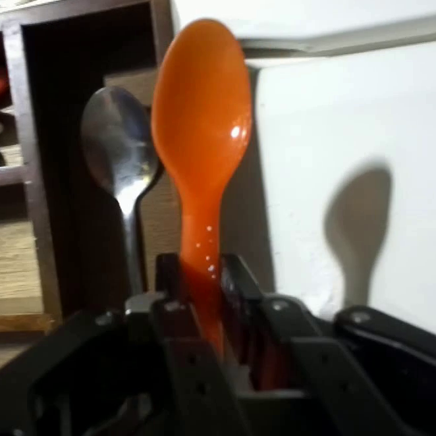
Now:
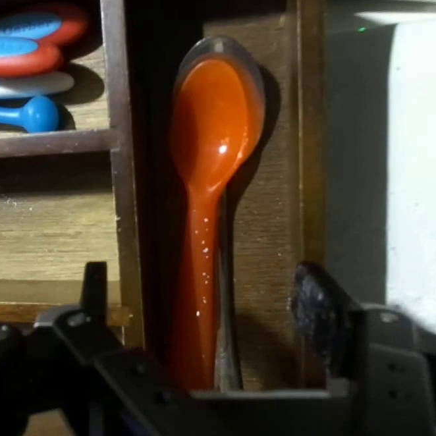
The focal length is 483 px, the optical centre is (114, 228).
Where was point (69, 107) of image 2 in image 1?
[0, 148]
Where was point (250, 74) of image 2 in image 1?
[140, 115]
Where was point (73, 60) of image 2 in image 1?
[0, 110]
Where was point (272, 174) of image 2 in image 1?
[171, 196]
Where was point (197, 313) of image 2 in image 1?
hidden
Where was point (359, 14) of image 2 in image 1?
hidden
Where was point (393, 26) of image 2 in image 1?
[258, 71]
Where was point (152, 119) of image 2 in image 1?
[69, 155]
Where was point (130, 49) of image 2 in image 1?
[36, 101]
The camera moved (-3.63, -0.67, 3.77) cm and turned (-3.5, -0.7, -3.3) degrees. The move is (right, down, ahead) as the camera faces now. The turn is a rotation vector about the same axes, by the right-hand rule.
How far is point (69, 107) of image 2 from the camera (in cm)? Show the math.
In image 1: (0, 148)
Lens distortion: small
Without the rotation = (0, 148) rotated by (3.5, 0.7, 3.3) degrees = (11, 111)
Parallax in x = 11 − 69 = -58 px
Pixels from centre = 11 − 114 = -103 px
Depth = (focal length × move right − pixels from centre × move ahead) ÷ parallax = (483 × (-3.63) − (-103) × 3.77) ÷ (-58) = (-1753.29 − (-388.31)) ÷ (-58) = -1364.98 ÷ (-58) = 23.5 cm
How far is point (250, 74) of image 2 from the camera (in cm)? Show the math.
In image 1: (140, 115)
Lens distortion: small
Without the rotation = (140, 115) rotated by (3.5, 0.7, 3.3) degrees = (154, 85)
Parallax in x = 154 − 250 = -96 px
Pixels from centre = 154 − 114 = 40 px
Depth = (focal length × move right − pixels from centre × move ahead) ÷ parallax = (483 × (-3.63) − 40 × 3.77) ÷ (-96) = (-1753.29 − 150.8) ÷ (-96) = -1904.09 ÷ (-96) = 19.8 cm
